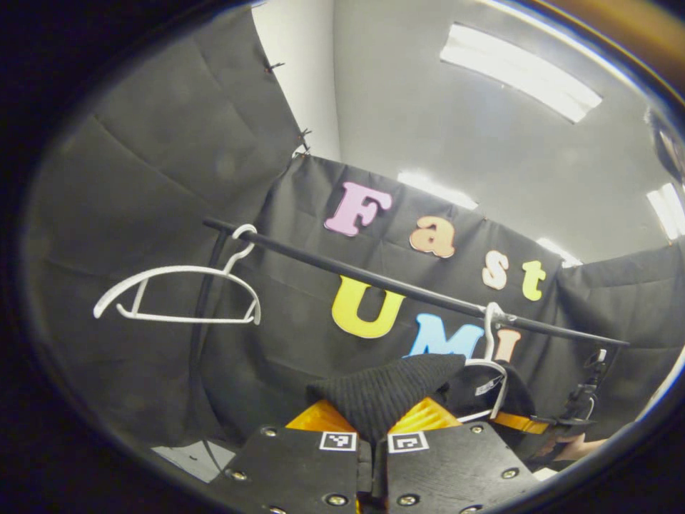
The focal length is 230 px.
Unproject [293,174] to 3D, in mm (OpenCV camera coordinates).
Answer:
(-284, -518, 1179)

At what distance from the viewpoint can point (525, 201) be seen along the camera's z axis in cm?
208.2

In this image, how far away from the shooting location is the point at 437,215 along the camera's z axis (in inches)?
44.50

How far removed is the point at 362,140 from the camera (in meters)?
2.531

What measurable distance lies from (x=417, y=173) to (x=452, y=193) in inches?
22.80

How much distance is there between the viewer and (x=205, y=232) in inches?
31.26

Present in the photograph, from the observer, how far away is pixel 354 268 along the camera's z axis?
0.312 m

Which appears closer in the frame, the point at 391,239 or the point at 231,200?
the point at 231,200

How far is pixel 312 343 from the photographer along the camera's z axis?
34.59 inches

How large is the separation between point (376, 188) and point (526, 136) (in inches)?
68.41

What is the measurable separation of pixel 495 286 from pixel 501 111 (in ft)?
5.928

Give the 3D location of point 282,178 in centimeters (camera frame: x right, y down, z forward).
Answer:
(-33.9, -48.0, 115.1)

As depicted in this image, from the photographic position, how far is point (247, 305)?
89.6cm

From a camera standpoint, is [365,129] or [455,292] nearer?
[455,292]

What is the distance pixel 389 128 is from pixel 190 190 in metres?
2.278

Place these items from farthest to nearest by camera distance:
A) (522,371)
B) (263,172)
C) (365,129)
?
(365,129) → (263,172) → (522,371)

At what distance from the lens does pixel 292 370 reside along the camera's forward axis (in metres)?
0.825
